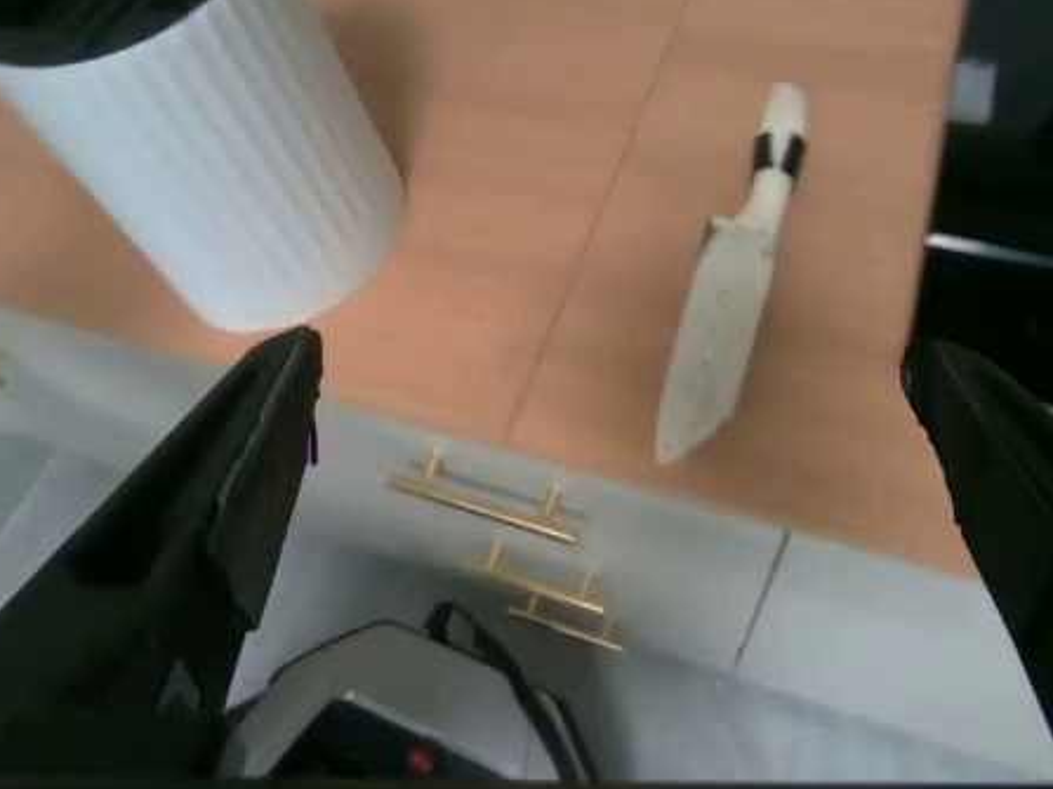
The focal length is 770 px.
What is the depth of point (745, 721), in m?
1.05
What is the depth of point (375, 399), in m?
0.45
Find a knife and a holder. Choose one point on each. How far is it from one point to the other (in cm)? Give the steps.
Knife: pixel (729, 305), depth ~ 43.6 cm
Holder: pixel (189, 140), depth ~ 33.2 cm
Gap across the image ~ 26.4 cm
Depth gap = 43.6 - 33.2 = 10.4 cm
Distance = sqrt(gap across the image**2 + depth gap**2) = sqrt(26.4**2 + 10.4**2) = 28.4 cm
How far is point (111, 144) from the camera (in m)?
0.32
